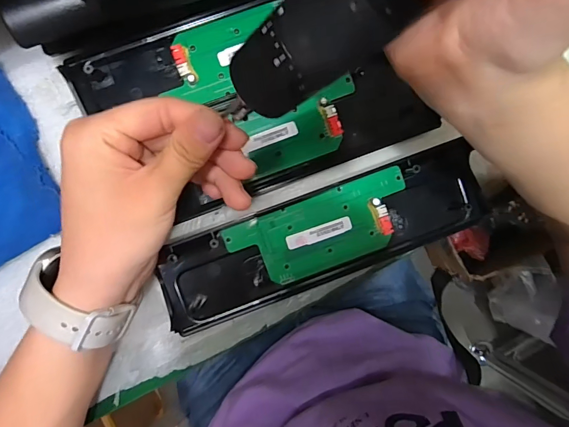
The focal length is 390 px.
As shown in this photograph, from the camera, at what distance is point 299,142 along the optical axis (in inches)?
11.26

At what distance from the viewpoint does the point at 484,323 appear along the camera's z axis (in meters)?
1.12

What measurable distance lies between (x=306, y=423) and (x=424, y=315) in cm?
24.4

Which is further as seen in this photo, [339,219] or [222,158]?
[339,219]

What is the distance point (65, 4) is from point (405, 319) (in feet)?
1.48

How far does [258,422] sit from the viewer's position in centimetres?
38.7

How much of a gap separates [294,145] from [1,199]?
0.21 metres

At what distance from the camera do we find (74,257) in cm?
19.2

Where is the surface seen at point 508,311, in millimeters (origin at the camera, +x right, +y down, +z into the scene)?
(572, 249, 992)

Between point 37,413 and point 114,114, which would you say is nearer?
point 114,114

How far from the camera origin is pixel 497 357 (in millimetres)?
1048

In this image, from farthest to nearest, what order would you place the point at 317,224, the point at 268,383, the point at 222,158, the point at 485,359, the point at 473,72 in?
the point at 485,359
the point at 268,383
the point at 317,224
the point at 222,158
the point at 473,72

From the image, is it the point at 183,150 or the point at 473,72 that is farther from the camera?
the point at 183,150

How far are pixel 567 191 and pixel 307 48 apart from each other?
0.571 feet

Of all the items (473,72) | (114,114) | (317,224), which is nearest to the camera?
(473,72)

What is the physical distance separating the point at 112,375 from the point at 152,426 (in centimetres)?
82.1

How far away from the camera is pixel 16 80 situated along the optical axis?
279 mm

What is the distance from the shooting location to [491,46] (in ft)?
0.40

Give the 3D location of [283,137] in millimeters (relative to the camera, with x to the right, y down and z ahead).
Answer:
(-1, -56, 284)

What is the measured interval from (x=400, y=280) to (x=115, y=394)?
0.35m

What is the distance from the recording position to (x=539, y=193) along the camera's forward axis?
8.88 inches

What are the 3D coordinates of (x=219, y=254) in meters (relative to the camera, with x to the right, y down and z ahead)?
(-0.049, 0.031, 0.291)

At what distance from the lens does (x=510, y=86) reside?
0.14 meters
